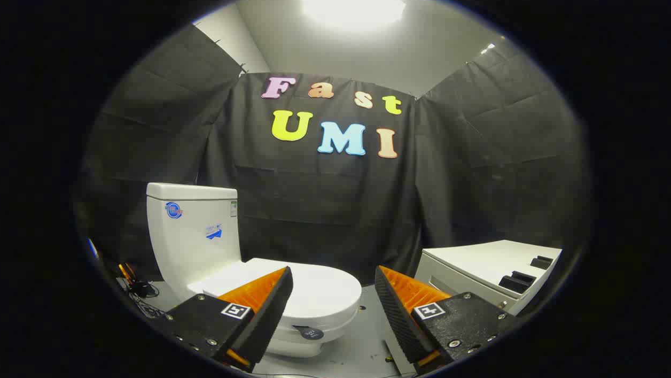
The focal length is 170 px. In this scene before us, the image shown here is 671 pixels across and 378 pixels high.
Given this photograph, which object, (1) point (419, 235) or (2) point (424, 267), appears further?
(1) point (419, 235)

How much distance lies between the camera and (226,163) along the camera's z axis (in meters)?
1.122

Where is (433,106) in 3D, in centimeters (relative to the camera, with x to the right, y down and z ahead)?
(94.3, -94.2, 133.0)

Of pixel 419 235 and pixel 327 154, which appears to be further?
pixel 327 154

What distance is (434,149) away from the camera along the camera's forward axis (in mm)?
1207

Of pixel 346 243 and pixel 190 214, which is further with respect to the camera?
pixel 346 243

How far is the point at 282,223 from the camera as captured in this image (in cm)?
114.0

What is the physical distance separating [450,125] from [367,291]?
156.3 centimetres

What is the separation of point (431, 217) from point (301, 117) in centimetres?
131.1

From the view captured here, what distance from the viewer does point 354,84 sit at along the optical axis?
1.527m

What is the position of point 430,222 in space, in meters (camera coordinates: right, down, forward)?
(0.600, 0.234, 0.969)

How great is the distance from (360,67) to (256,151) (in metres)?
1.703

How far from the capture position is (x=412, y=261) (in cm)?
98.3

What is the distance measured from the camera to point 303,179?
1.227 metres

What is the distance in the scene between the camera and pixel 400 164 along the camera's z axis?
4.532ft

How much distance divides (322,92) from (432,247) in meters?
1.725

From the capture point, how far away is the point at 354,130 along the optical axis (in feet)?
4.563

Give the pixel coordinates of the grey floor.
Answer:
(360, 344)
